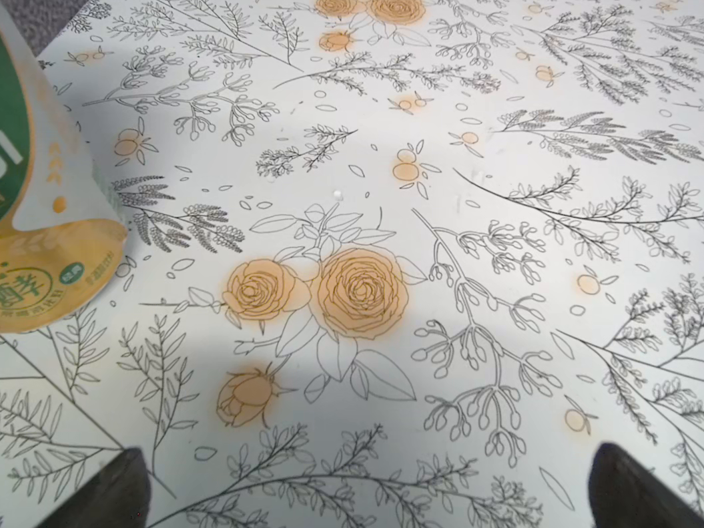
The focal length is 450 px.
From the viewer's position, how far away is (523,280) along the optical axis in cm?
19.0

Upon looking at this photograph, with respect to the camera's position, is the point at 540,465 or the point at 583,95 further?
the point at 583,95

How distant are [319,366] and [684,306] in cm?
15.2

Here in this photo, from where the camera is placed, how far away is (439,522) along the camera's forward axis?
14.9 cm

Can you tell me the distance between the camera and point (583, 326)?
18.1cm

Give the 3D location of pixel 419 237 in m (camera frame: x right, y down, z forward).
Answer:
(0.030, -0.012, 0.199)

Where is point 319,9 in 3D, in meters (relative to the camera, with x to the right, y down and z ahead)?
(-0.022, -0.161, 0.286)

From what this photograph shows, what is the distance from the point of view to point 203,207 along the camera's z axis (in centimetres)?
20.4

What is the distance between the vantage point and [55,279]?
153 millimetres

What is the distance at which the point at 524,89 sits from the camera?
0.826 feet

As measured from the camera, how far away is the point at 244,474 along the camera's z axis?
0.154 metres

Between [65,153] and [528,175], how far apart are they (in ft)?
0.640

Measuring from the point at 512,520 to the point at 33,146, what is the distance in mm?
177

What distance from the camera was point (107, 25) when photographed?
0.269m

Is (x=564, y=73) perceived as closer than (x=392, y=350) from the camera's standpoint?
No

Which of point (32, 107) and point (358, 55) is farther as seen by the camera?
point (358, 55)

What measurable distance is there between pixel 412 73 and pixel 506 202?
0.098 metres

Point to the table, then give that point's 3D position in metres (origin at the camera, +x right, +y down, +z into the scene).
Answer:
(410,125), at (0.032, -0.070, 0.234)
